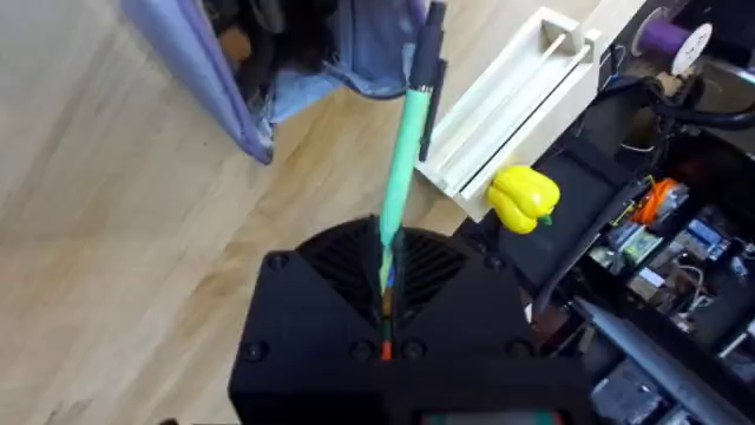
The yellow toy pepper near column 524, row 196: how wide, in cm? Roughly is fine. Roughly 6 cm.
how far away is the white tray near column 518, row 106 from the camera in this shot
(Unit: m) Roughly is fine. Roughly 0.41 m.
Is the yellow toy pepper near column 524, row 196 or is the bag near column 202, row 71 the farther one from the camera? The yellow toy pepper.
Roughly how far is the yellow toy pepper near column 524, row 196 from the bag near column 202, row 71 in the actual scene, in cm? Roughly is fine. Roughly 30 cm.
